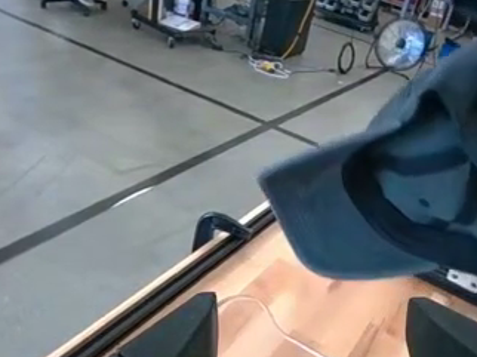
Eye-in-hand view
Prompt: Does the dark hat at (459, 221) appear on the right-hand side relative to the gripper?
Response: yes

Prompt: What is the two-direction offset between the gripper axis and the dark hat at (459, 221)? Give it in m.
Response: 0.124 to the right, then 0.056 down

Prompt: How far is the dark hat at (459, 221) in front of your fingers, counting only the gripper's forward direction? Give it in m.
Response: 0.234

